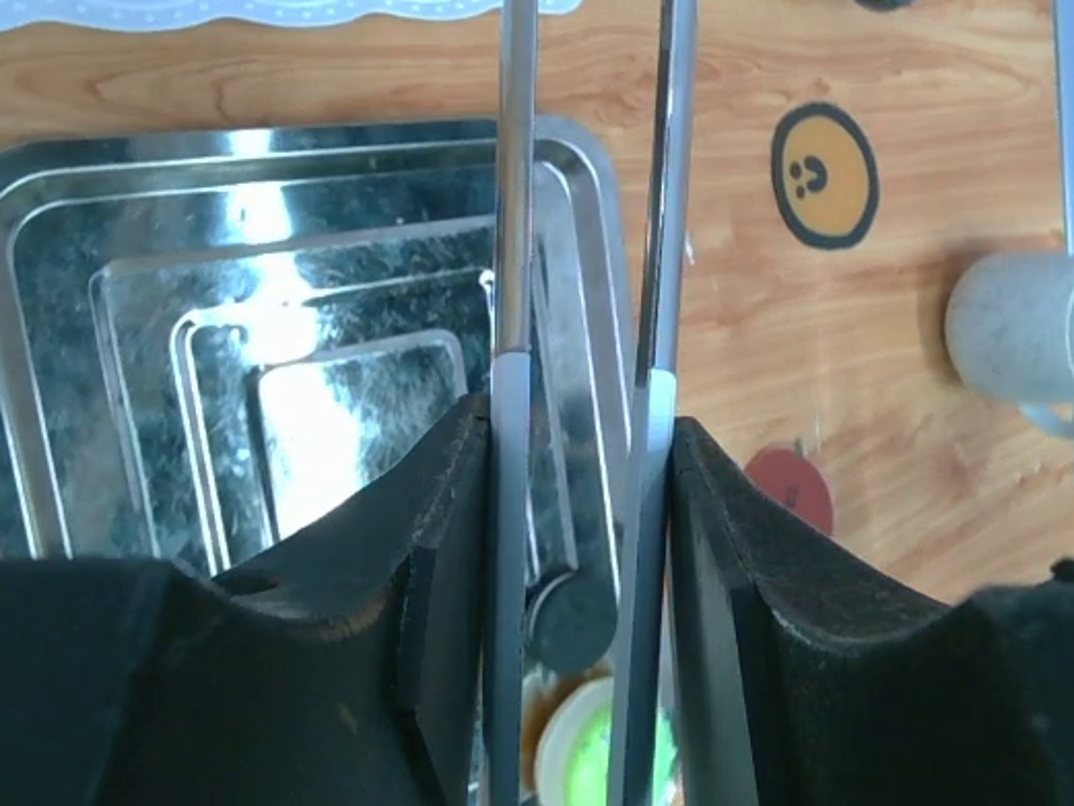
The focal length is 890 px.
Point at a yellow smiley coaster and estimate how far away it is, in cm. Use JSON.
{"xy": [823, 155], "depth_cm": 50.6}
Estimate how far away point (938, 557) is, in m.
0.59
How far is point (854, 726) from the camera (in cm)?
4.6
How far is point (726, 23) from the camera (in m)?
0.46
